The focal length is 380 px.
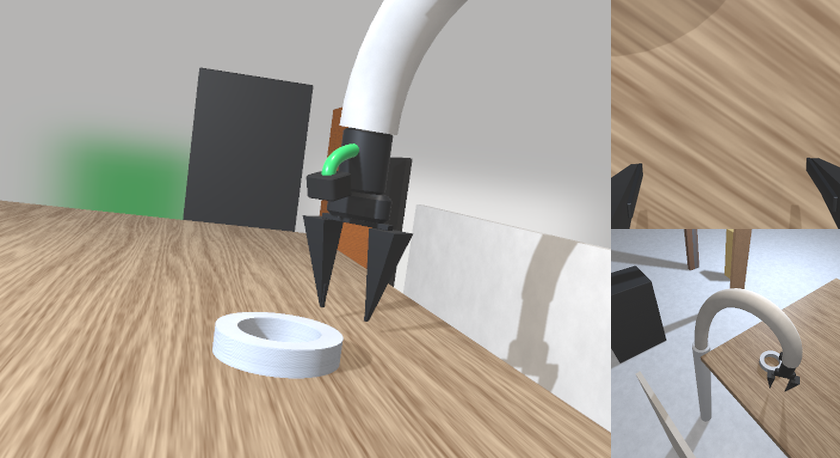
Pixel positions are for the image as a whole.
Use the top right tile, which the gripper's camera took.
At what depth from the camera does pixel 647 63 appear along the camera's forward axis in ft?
0.460

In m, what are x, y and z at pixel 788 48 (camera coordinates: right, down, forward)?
(0.023, -0.024, 0.143)

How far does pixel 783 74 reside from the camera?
0.480 feet

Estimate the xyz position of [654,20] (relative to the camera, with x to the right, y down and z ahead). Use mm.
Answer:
(-25, -34, 136)

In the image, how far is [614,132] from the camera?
14.8 centimetres

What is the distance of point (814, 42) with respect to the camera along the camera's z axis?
14.3 centimetres

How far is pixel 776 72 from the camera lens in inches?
5.73

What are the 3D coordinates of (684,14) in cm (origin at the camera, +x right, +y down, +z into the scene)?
(-1.5, -3.6, 13.6)

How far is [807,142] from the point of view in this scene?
6.13 inches

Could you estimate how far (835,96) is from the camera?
151mm

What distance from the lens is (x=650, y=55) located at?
0.139m

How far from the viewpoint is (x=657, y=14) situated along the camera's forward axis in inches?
5.31
